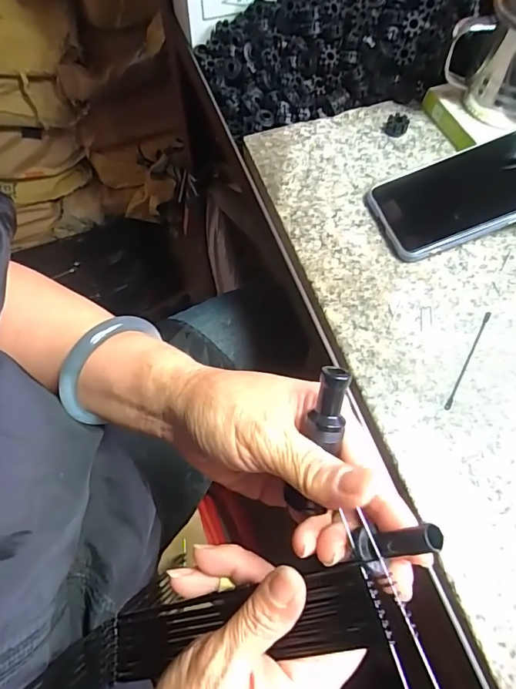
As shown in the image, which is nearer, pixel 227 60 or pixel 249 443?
pixel 249 443

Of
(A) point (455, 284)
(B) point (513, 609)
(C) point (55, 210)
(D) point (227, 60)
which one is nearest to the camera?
(B) point (513, 609)

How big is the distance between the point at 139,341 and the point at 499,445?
0.762 ft

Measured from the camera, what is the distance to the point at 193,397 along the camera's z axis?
21.2 cm

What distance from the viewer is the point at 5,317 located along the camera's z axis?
10.40 inches

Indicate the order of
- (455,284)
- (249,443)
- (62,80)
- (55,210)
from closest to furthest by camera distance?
(249,443), (455,284), (62,80), (55,210)

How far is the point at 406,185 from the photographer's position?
36.5cm

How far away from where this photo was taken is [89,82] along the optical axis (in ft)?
2.89

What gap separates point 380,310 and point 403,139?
178 mm

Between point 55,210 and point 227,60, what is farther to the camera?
point 55,210

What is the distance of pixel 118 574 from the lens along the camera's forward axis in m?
0.30

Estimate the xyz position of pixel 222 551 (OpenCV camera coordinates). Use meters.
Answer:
(-0.018, 0.105, 0.226)

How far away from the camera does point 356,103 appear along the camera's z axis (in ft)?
1.39

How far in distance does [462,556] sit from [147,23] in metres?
1.02

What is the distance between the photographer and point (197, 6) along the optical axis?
1.424 feet

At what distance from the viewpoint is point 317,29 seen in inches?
16.01

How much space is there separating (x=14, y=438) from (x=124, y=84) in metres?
1.03

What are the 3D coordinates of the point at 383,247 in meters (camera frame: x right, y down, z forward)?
(0.099, -0.076, 0.350)

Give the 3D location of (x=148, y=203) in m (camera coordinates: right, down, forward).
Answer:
(-0.294, -0.378, 1.197)

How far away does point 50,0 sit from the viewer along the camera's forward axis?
0.83 metres

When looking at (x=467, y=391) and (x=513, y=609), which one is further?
(x=467, y=391)

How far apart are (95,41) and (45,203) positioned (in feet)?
1.60

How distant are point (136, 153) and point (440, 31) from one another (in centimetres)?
93.1
